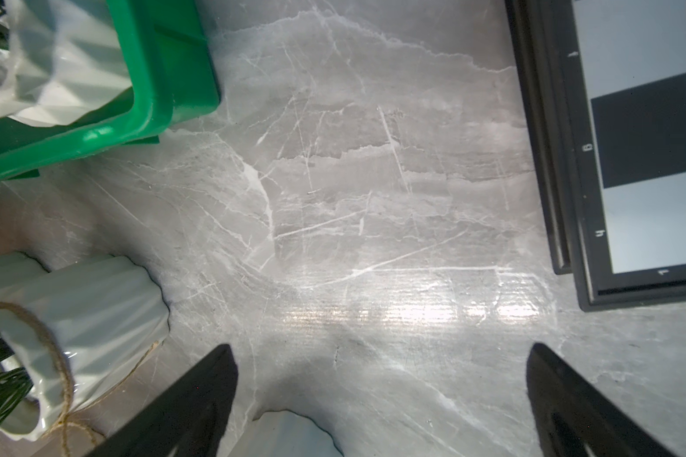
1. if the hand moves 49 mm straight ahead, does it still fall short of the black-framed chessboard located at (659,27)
Yes
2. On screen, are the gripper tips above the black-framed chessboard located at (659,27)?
No
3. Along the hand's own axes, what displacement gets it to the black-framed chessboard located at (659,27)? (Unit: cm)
Right by 10.3 cm, up by 9.0 cm, forward by 6.3 cm
